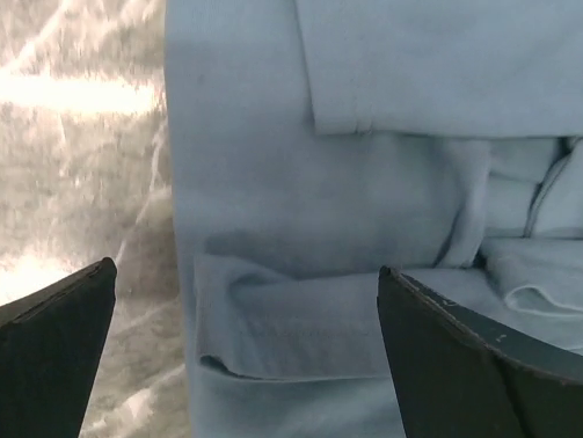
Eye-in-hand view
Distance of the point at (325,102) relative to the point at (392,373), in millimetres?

109 millimetres

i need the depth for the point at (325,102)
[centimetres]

18.8 centimetres

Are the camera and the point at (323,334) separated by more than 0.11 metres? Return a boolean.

true

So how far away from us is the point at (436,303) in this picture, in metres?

0.110 metres

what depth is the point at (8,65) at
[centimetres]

16.0 centimetres

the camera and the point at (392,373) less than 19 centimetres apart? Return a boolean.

true

